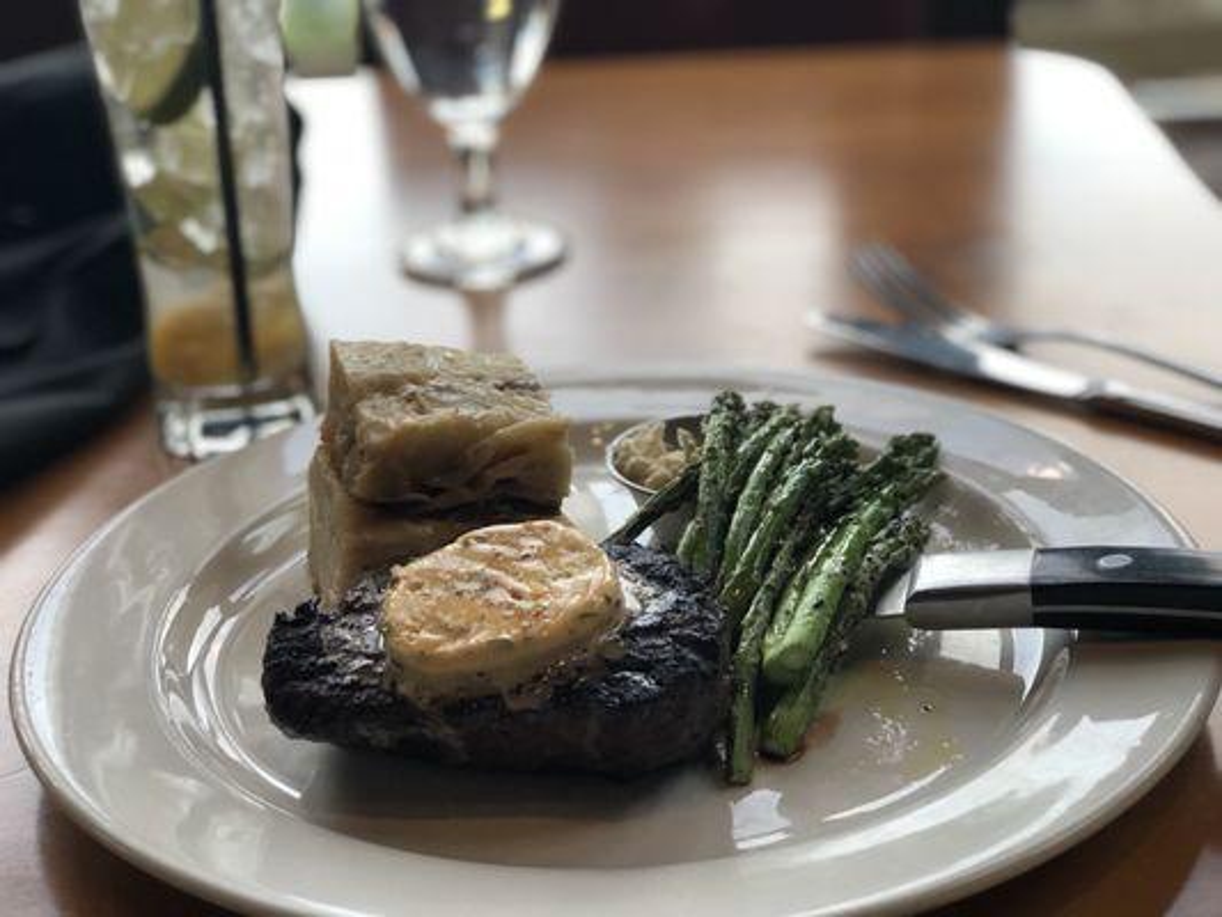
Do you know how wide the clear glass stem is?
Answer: 1.3 centimeters
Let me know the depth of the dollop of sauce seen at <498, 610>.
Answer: 61.0 centimeters
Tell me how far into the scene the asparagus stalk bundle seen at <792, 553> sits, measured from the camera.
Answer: 70.8 centimeters
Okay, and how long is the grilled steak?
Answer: 10.5 centimeters
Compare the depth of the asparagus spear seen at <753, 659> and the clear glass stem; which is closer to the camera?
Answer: the asparagus spear
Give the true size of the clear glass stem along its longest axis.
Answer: 3.5 centimeters
